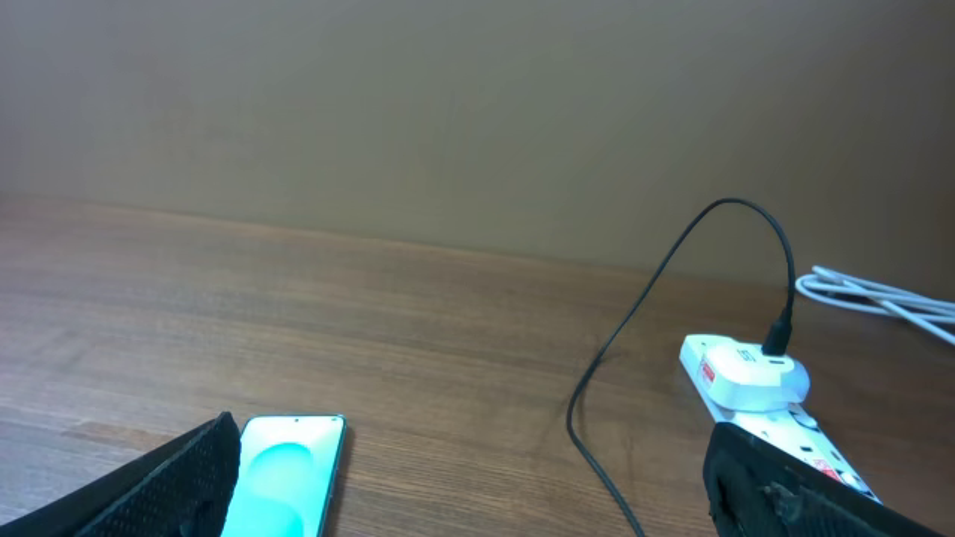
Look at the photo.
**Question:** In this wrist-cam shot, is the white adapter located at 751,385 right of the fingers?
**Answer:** Yes

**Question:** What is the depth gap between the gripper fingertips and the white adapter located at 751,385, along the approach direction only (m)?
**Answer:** 0.201 metres or so.

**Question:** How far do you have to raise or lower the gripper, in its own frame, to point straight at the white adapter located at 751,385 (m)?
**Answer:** Move the gripper 0.143 metres down.

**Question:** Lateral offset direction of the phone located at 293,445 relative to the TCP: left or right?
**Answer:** Looks like left.

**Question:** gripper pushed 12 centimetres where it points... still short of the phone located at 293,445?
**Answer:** Yes

